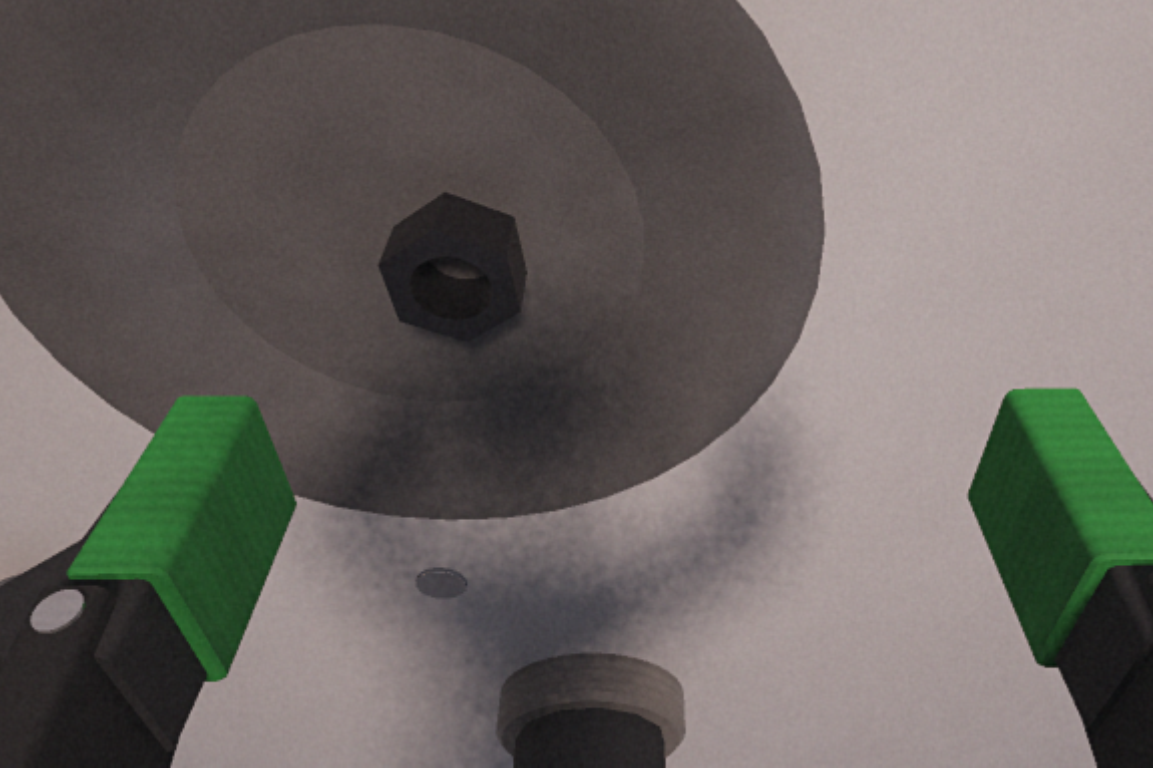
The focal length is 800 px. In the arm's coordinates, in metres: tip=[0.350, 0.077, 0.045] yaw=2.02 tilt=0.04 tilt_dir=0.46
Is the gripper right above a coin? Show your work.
Coin: at (442, 582)
Where the gripper would land: (632, 127)
Error right in the picture: about -0.078 m
Error up in the picture: about -0.206 m
Picture right, in the arm's axes = (cos(yaw), sin(yaw)) = (cos(2.02), sin(2.02)) = (-0.434, 0.901)
Picture up, in the arm's axes = (-sin(yaw), cos(yaw)) = (-0.901, -0.434)
Move = error right * picture right + error up * picture up = -0.078 * (-0.434, 0.901) + (-0.206) * (-0.901, -0.434) = (0.219, 0.019) m
Goal = tip + move = (0.350, 0.077) + (0.219, 0.019) = (0.569, 0.096) m
Distance to move = sqrt(0.219^2 + 0.019^2) = 0.220 m
Lined up (within 0.02 m)? 0.220 >= 0.02, so no
